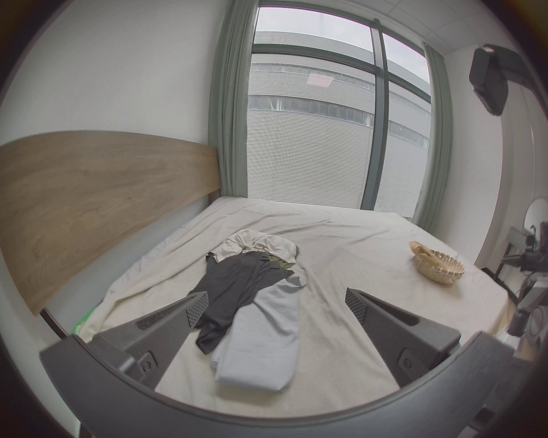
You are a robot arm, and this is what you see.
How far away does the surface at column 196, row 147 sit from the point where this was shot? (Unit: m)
0.903 m
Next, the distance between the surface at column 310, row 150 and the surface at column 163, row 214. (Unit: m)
1.359 m
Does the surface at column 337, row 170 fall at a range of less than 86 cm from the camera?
No
